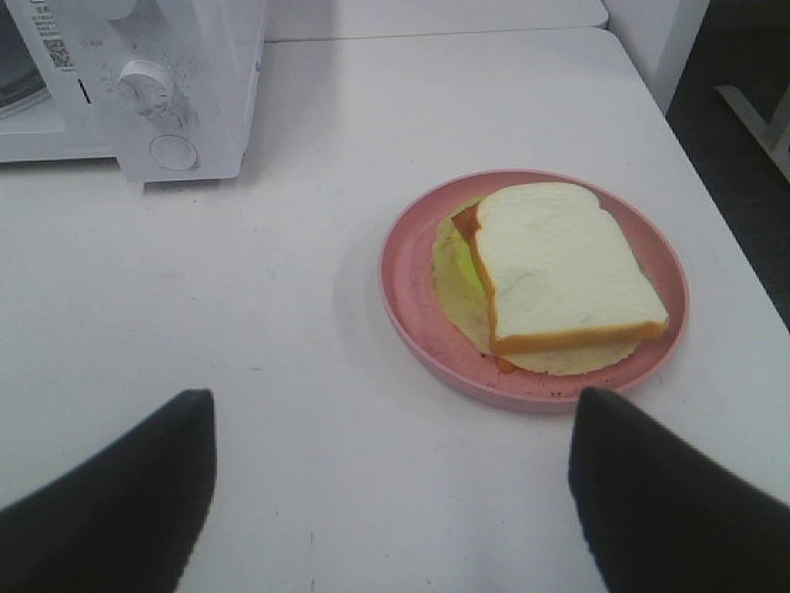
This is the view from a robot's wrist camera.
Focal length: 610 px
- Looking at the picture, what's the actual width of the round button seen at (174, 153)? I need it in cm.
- 3.6 cm
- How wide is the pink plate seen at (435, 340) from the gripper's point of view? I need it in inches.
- 8.2 in
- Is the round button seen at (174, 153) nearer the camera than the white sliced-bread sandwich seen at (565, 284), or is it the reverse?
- the white sliced-bread sandwich
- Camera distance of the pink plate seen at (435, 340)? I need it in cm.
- 42.4 cm
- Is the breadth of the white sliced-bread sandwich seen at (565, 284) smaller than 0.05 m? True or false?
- false
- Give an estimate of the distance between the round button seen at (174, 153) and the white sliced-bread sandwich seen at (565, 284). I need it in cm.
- 31.8 cm
